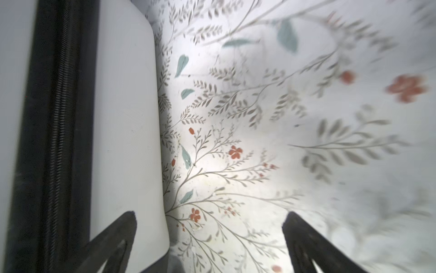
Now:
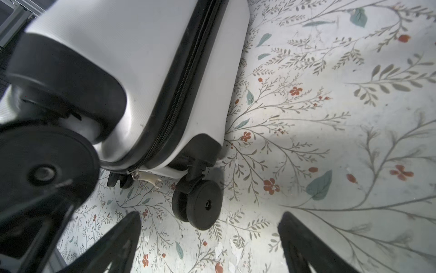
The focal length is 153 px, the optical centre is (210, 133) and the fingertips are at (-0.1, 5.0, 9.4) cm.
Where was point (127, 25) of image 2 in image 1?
out of view
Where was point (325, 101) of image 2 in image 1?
[271, 171]
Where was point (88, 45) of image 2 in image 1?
out of view
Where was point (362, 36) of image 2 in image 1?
[297, 68]
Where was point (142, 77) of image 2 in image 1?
out of view
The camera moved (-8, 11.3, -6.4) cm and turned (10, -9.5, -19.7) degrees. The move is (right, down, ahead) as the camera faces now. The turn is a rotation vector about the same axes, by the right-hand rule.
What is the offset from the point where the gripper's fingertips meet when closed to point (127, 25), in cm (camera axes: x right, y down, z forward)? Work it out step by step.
Match in image 1: out of view, so can't triangulate
Estimated depth ≈ 12.8 cm
Right of the camera ≈ -6.9 cm
Down from the camera ≈ -8.5 cm
From the fingertips = (right, down, depth) − fingertips = (-6.9, -8.5, 12.8) − (-0.1, 5.0, 9.4) = (-6.8, -13.5, 3.4) cm
Would closing now pinch that exact spot? no
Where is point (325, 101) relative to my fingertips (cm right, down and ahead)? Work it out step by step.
Match in image 1: (271, 171)
Lens distortion: small
With the camera's turn undone = (271, 171) rotated by (-10, 9.5, 19.7) degrees = (284, 232)
Shift in y = 232 − 101 = 131 px
Pixels from centre = 232 − 133 = 99 px
Depth = (focal length × move down − pixels from centre × move ahead) ÷ shift = (153 × 11.3 − 99 × (-6.4)) ÷ 131 = (1728.9 − (-633.6)) ÷ 131 = 2362.5 ÷ 131 = 18.0 cm
Right of the camera ≈ 13.6 cm
Down from the camera ≈ -3.5 cm
From the fingertips = (right, down, depth) − fingertips = (13.6, -3.5, 18.0) − (-0.1, 5.0, 9.4) = (13.7, -8.5, 8.6) cm
Would closing now pinch that exact spot? no
